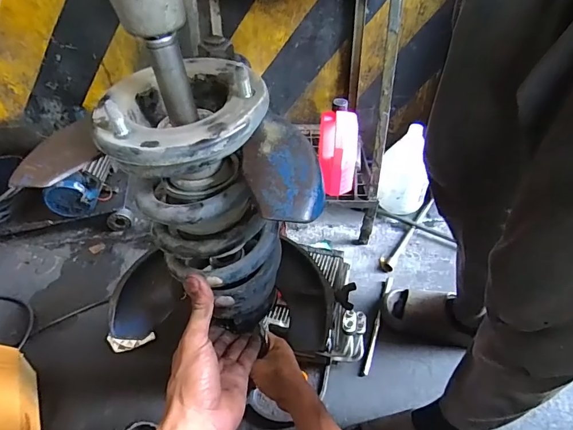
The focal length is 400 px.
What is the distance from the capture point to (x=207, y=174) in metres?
0.35

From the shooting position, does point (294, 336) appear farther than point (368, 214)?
No

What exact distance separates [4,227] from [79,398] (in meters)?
0.60

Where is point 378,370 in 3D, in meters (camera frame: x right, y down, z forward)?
(0.205, 0.345, 0.902)

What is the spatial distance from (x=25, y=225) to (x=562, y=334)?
1.29m

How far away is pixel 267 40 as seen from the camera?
1.23 meters

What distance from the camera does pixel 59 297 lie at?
1.12 m

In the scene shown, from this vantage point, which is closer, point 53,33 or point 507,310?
point 507,310

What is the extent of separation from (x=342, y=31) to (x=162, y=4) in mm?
1075

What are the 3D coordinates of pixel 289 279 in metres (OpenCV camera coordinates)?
(0.003, 0.075, 0.473)

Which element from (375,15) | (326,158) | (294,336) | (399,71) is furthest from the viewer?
(399,71)

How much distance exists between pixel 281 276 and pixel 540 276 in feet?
0.89

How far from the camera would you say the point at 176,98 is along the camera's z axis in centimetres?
31.0

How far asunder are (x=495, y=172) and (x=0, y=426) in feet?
2.91

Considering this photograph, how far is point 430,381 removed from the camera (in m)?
0.88

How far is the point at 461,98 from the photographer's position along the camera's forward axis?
1.798 ft

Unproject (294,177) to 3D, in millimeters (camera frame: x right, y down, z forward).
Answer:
(6, -29, 308)

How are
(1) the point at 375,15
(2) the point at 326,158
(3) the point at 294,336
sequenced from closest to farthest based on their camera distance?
(3) the point at 294,336 → (2) the point at 326,158 → (1) the point at 375,15

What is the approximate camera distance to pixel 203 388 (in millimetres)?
347

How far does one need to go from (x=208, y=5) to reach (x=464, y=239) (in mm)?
881

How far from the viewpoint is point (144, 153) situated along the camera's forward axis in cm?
27.7

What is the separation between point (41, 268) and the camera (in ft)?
3.74

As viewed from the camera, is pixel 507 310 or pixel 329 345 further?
pixel 329 345
